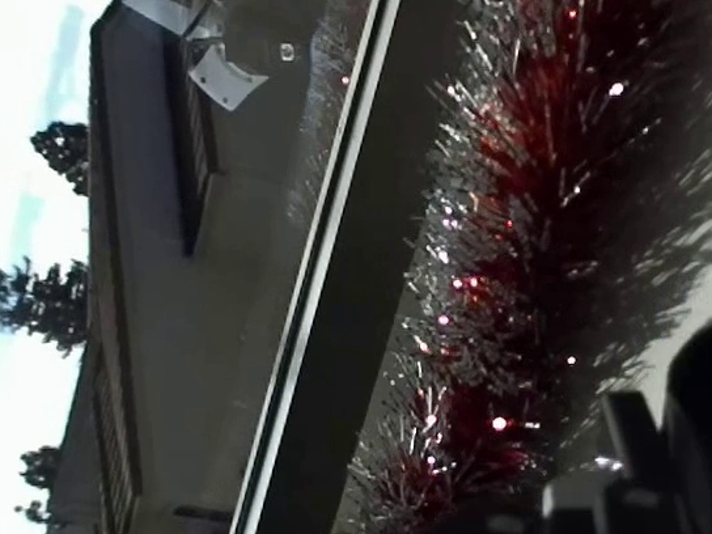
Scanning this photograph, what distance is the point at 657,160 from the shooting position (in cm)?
29.9

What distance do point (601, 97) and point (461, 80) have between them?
57 millimetres

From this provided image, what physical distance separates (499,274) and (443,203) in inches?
1.40

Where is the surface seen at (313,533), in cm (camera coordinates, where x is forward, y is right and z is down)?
(59.0, -2.6, 16.4)

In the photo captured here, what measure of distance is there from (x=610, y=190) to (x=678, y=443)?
0.553 feet

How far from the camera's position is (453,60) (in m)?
0.52

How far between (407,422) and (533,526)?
24.1 centimetres

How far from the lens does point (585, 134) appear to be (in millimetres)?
306

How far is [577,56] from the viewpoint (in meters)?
0.30

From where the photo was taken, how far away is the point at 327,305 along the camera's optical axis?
0.56 metres

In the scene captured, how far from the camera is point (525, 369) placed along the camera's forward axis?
0.33m

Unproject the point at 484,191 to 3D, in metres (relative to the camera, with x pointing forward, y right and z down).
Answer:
(0.319, 0.043, -0.025)

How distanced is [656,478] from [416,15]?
421 mm

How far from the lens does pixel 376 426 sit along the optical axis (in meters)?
0.56

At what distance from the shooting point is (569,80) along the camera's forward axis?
306 millimetres

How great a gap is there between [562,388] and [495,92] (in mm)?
103

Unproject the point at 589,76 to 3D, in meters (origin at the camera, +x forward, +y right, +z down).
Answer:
(0.305, 0.075, -0.061)

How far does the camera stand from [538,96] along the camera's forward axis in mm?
310
